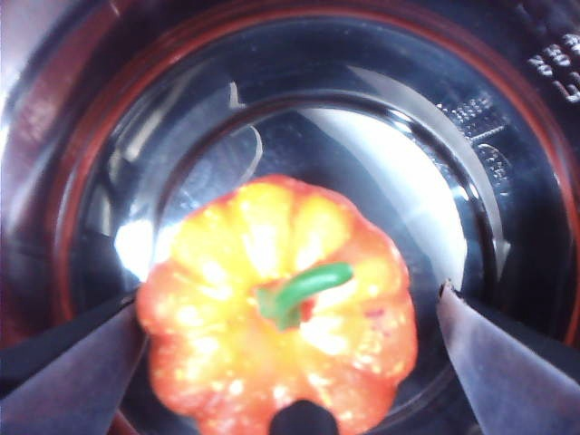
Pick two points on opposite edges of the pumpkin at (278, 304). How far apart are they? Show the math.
True span: about 6.7 cm
Edge pixels: (137, 304), (411, 304)
Apparent span = 411 - 137 = 274 px
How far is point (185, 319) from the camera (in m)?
0.09
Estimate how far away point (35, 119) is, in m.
0.11
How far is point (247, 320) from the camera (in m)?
0.10
